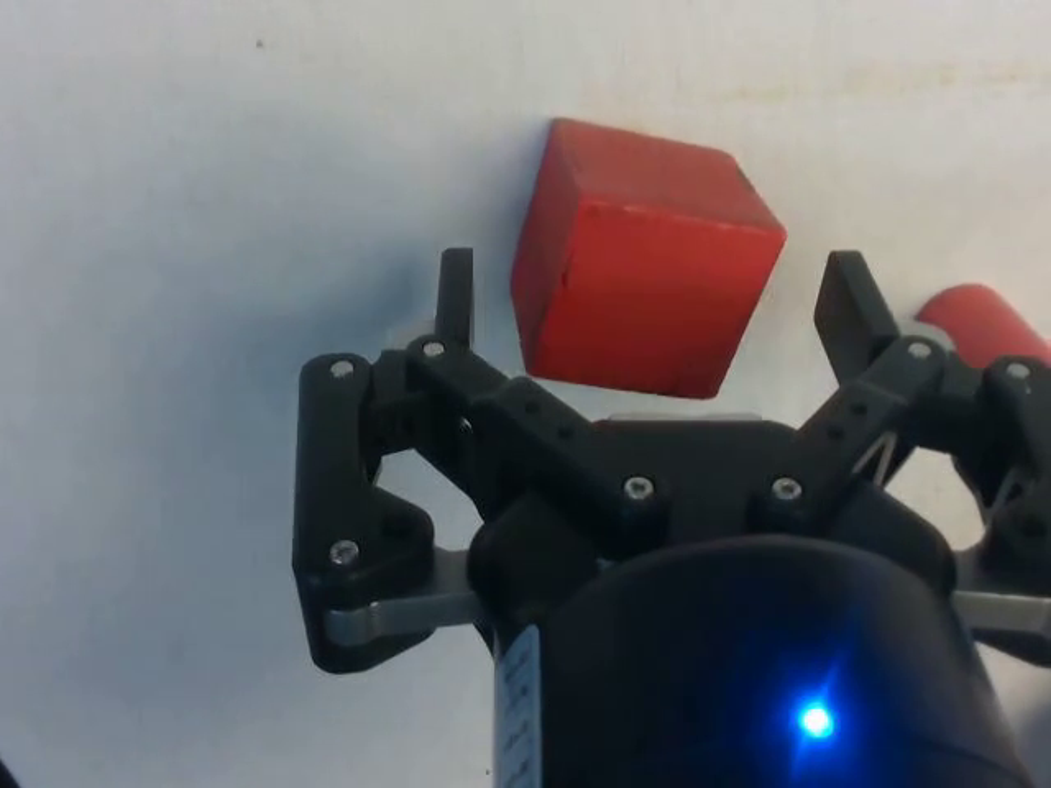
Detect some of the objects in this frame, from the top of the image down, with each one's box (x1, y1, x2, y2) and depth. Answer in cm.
1. red cube: [512, 120, 785, 399], 22.6 cm
2. red cylinder: [916, 284, 1051, 368], 28.4 cm

